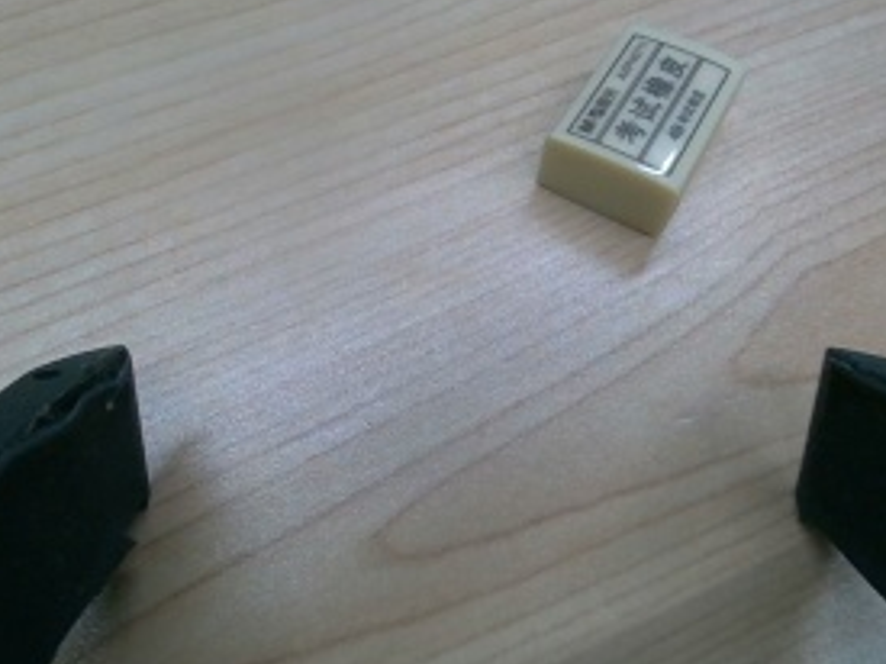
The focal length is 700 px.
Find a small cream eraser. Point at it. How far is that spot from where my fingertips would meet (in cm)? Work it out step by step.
Where the fingertips would meet: pixel (466, 375), depth ≈ 11.2 cm
Small cream eraser: pixel (626, 140), depth ≈ 11.0 cm
Ahead = object depth - fingertip depth = 11.0 - 11.2 = -0.2 cm
Right of the fingertips ≈ 2.5 cm
Down from the fingertips ≈ -3.7 cm
Distance = √(ahead² + right² + down²) = √((-0.2)² + 2.5² + (-3.7)²) = 4.5 cm
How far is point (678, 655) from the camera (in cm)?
9.0
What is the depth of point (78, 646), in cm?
9.0
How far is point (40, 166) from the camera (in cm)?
12.4
